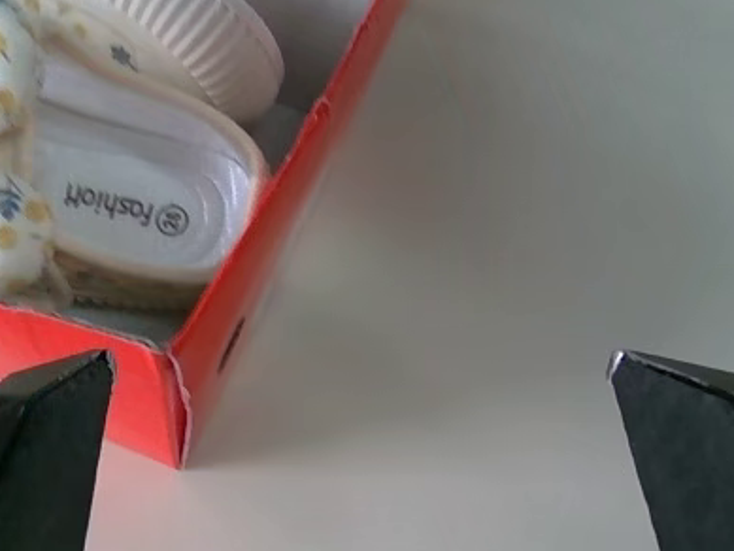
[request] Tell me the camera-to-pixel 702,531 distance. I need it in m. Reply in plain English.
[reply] Measured from the camera, pixel 702,531 is 0.082 m away.
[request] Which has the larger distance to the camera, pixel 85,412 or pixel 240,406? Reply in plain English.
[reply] Between pixel 85,412 and pixel 240,406, the object deeper in the scene is pixel 240,406.
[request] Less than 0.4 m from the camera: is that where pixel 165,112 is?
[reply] Yes
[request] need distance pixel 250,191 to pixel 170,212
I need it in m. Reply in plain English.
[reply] Going straight from pixel 250,191 to pixel 170,212 covers 0.022 m.
